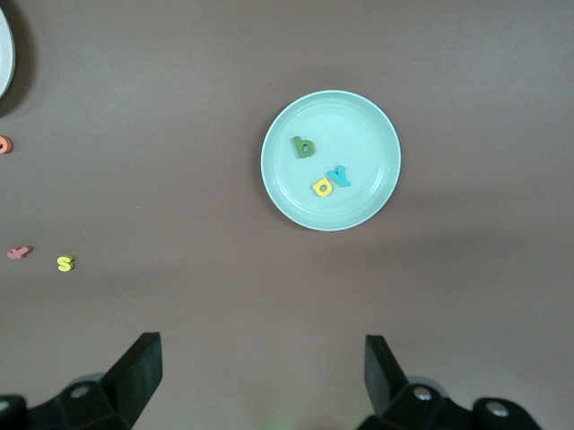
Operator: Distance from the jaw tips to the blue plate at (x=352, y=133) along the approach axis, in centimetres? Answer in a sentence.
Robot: The blue plate at (x=352, y=133) lies ahead of the gripper tips, along the gripper axis, by 35.3 cm.
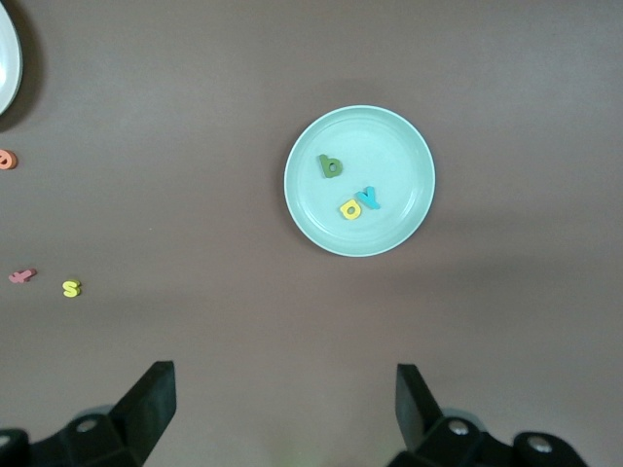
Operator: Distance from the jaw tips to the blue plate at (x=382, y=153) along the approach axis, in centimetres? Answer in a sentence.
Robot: The blue plate at (x=382, y=153) lies ahead of the gripper tips, along the gripper axis, by 35.6 cm.
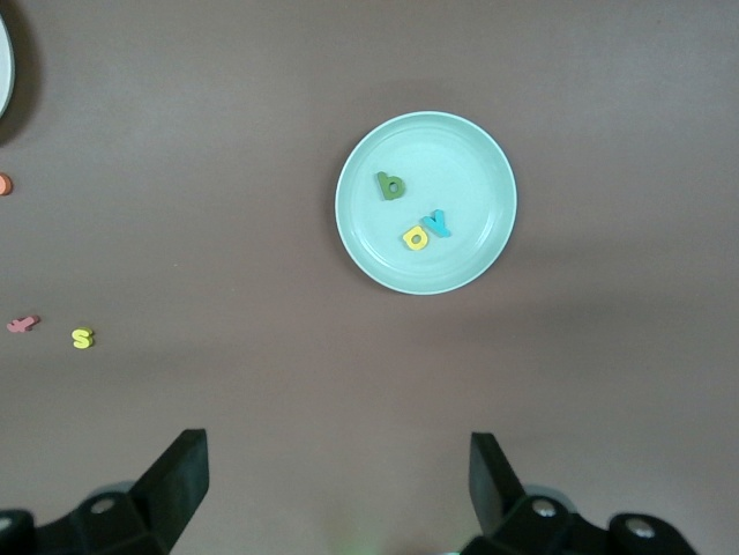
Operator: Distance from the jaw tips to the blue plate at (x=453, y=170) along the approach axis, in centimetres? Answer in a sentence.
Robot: The blue plate at (x=453, y=170) lies ahead of the gripper tips, along the gripper axis, by 35.0 cm.
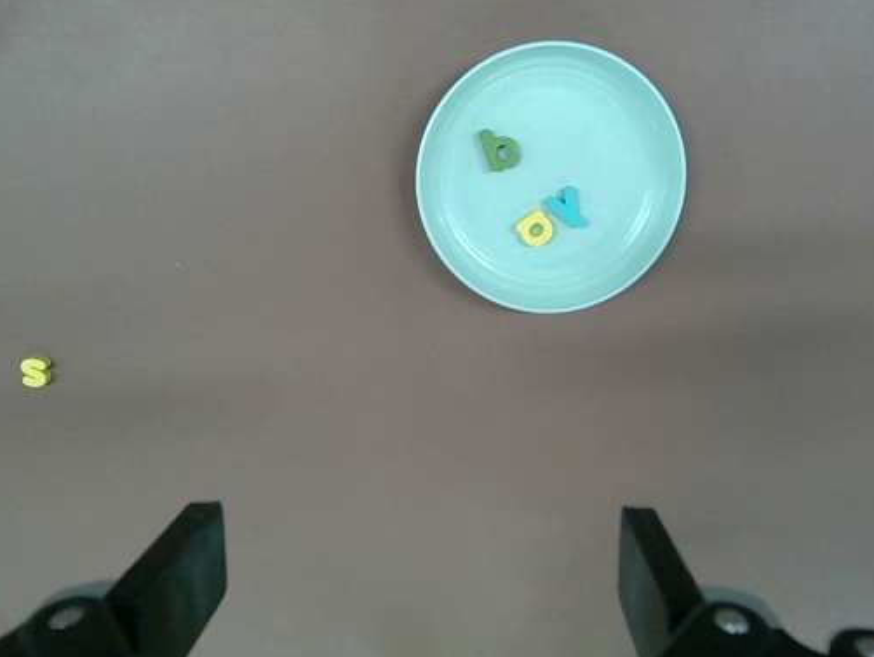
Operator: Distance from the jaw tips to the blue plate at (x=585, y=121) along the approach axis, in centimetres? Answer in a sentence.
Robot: The blue plate at (x=585, y=121) lies ahead of the gripper tips, along the gripper axis, by 35.5 cm.
